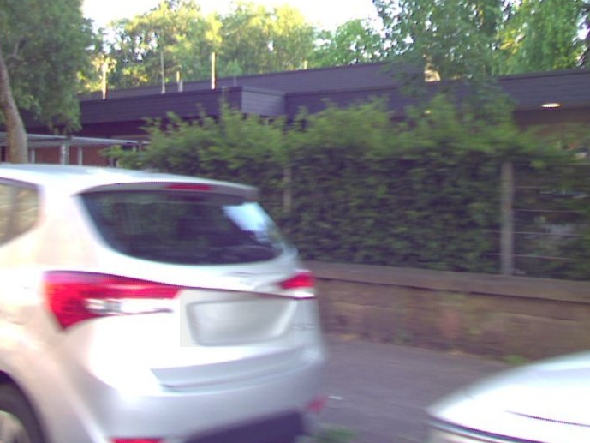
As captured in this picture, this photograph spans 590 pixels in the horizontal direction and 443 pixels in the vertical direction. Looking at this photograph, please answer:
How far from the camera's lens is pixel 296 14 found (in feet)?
225

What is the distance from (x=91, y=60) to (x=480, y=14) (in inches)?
1703

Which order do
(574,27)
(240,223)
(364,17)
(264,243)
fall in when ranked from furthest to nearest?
(364,17) → (574,27) → (240,223) → (264,243)

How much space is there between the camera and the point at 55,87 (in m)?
16.4

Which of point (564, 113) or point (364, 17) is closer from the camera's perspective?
point (564, 113)

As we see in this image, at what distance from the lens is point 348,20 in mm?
63738

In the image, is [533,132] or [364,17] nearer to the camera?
[533,132]

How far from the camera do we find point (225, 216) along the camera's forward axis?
13.4 feet

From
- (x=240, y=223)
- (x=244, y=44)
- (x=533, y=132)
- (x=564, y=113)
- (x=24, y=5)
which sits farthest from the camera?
(x=244, y=44)

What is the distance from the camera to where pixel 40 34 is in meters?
15.2

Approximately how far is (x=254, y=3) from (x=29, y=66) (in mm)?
54591

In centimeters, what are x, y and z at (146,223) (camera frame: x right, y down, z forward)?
(-65, 1, 367)

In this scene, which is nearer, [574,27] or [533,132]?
[533,132]

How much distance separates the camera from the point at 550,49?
40.5 metres

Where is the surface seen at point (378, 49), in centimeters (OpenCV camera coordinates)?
(524, -1070, 5422)

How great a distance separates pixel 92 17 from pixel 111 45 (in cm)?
197

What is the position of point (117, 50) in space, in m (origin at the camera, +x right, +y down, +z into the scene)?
(-3.23, -3.02, 15.22)

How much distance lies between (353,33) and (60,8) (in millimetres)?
49182

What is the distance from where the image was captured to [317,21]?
70.0 meters

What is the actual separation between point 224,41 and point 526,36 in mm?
34970

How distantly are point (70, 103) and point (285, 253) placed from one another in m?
12.9

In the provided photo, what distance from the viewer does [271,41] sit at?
68366 millimetres

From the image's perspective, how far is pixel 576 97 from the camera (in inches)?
724
